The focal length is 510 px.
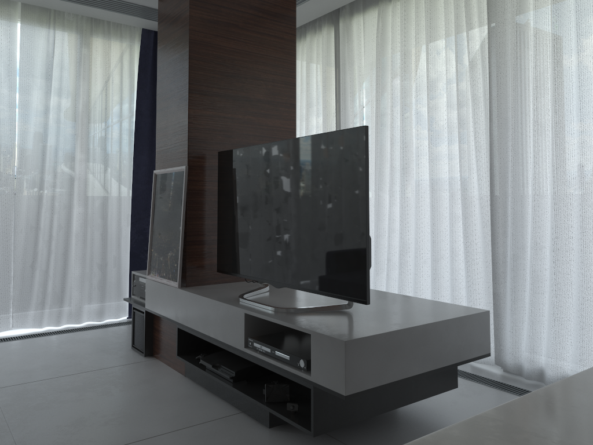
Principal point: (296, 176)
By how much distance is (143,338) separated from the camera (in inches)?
130

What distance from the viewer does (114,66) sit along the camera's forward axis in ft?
14.7

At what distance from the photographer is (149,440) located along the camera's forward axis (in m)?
2.13

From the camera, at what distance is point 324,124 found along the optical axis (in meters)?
4.30

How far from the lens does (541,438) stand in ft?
1.52

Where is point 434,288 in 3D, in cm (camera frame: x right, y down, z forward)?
(90, 73, 335)

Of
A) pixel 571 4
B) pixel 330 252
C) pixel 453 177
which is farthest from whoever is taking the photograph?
pixel 453 177

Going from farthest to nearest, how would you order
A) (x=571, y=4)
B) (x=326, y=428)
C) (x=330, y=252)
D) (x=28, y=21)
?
(x=28, y=21)
(x=571, y=4)
(x=330, y=252)
(x=326, y=428)

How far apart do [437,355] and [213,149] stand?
1.73 metres

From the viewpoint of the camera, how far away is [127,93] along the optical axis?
4513 mm

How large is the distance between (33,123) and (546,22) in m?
3.72

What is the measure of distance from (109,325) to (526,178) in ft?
10.9

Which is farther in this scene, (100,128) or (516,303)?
(100,128)

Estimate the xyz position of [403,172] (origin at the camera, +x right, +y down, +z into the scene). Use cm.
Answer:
(76, -3, 360)

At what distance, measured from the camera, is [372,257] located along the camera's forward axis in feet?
12.7

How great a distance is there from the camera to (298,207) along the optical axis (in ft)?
7.75

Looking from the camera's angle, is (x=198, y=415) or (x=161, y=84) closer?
(x=198, y=415)

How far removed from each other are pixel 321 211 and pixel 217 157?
1.10 metres

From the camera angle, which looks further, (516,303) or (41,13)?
(41,13)

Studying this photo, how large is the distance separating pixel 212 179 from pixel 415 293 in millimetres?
1581

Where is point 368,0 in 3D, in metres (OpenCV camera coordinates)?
(0.56, -1.37, 3.98)

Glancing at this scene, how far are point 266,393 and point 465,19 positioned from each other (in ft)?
8.14

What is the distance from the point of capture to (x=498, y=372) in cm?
300
